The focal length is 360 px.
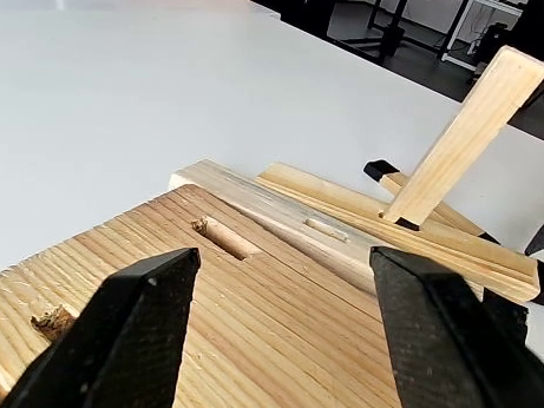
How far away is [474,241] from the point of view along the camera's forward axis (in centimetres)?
25.5

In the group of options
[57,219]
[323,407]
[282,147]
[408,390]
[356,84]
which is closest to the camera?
[408,390]

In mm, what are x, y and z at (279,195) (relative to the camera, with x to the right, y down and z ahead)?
(5, -6, 256)

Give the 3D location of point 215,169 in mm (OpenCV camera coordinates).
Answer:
(-41, -25, 260)

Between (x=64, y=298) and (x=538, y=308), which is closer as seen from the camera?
(x=64, y=298)

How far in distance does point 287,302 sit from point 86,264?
0.10 meters

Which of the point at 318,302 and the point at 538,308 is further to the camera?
the point at 538,308

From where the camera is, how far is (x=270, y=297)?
0.18 meters

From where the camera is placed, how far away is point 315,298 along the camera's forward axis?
185 mm

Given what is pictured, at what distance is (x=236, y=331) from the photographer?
158 mm

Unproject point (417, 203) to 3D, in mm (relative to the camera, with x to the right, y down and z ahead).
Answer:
(98, 0, 241)

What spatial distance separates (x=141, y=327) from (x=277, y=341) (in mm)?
107

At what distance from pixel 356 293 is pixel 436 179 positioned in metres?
0.09

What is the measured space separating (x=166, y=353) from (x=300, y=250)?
0.524 feet

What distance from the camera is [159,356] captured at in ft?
0.23

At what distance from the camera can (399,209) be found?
0.814ft

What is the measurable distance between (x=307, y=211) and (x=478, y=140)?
0.356 feet

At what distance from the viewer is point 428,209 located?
9.41 inches

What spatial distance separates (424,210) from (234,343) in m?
0.16

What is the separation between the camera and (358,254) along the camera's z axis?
0.22 m

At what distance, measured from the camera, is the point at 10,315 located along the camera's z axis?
5.59 inches

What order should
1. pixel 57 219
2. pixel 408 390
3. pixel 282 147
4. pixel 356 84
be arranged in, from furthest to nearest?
pixel 356 84 → pixel 282 147 → pixel 57 219 → pixel 408 390
